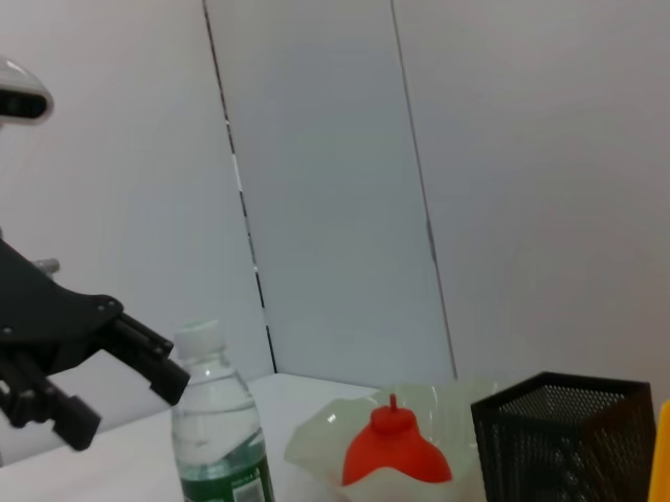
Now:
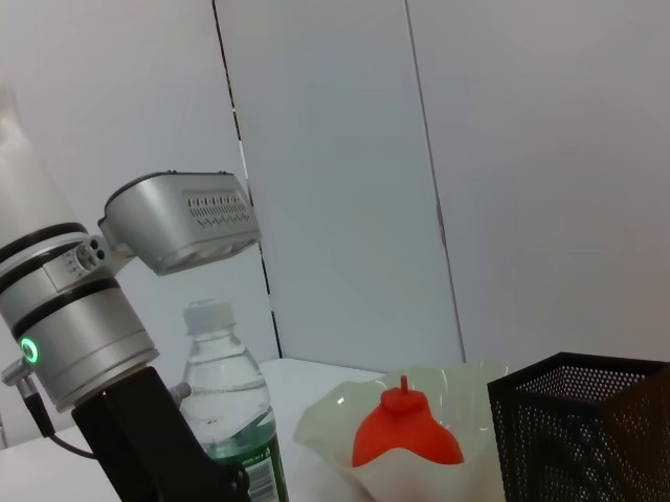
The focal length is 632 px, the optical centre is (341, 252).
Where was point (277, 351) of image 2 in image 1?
[272, 366]
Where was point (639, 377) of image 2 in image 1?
[618, 396]
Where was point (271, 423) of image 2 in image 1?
[261, 443]
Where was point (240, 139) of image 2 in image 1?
[233, 152]
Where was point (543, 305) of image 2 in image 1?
[531, 321]
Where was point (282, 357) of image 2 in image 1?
[276, 372]
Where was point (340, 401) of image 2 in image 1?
[331, 418]
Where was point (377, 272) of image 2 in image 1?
[368, 287]
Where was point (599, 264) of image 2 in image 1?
[584, 280]
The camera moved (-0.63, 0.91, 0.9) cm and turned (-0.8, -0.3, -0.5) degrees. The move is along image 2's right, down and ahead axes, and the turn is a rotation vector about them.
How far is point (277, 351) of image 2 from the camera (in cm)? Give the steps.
In image 1: (272, 366)
Lens distortion: small
Without the rotation = (272, 366) rotated by (0.8, 0.3, 0.5) degrees = (275, 356)
Disparity in y = 356 - 351 = 5 px, too small to triangulate
Depth ≈ 104.4 cm
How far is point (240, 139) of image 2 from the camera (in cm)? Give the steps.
In image 1: (233, 152)
Lens distortion: small
Without the rotation = (233, 152) rotated by (0.8, 0.3, 0.5) degrees = (237, 142)
Disparity in x = 237 - 240 = -3 px, too small to triangulate
Depth ≈ 100.9 cm
